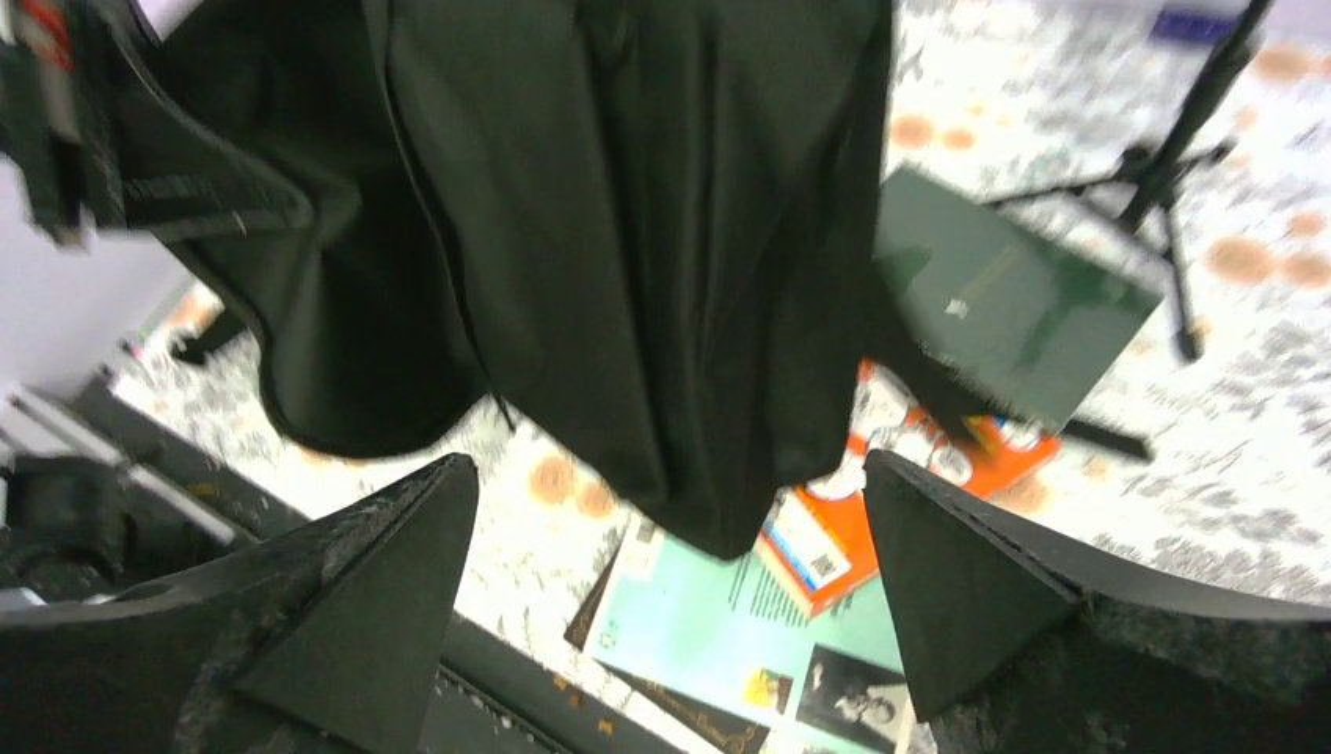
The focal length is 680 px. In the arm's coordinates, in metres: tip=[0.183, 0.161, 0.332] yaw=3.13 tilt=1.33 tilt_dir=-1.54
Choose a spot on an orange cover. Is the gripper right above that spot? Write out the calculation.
Orange cover: at (815, 542)
Spot straight below the gripper: (773, 624)
Gap right in the image ≈ 0.030 m
Gap up in the image ≈ 0.041 m
Image right, in the arm's axes = (cos(yaw), sin(yaw)) = (cos(3.13), sin(3.13)) = (-1.000, 0.012)
Image up, in the arm's axes = (-sin(yaw), cos(yaw)) = (-0.012, -1.000)
Move = gap right * image right + gap up * image up = 0.030 * (-1.000, 0.012) + 0.041 * (-0.012, -1.000) = (-0.030, -0.041) m
Target = tip + move = (0.183, 0.161) + (-0.030, -0.041) = (0.153, 0.120) m
Length of the move = sqrt((-0.030)^2 + (-0.041)^2) = 0.051 m
Lined up (within 0.02 m)? 0.051 >= 0.02, so no
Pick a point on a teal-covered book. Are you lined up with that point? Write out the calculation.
Teal-covered book: at (1024, 314)
Spot straight below the gripper: (773, 624)
Gap right in the image ≈ 0.187 m
Gap up in the image ≈ 0.199 m
Image right, in the arm's axes = (cos(yaw), sin(yaw)) = (cos(3.13), sin(3.13)) = (-1.000, 0.012)
Image up, in the arm's axes = (-sin(yaw), cos(yaw)) = (-0.012, -1.000)
Move = gap right * image right + gap up * image up = 0.187 * (-1.000, 0.012) + 0.199 * (-0.012, -1.000) = (-0.189, -0.197) m
Target = tip + move = (0.183, 0.161) + (-0.189, -0.197) = (-0.006, -0.036) m
Length of the move = sqrt((-0.189)^2 + (-0.197)^2) = 0.273 m
Lined up (within 0.02 m)? 0.273 >= 0.02, so no
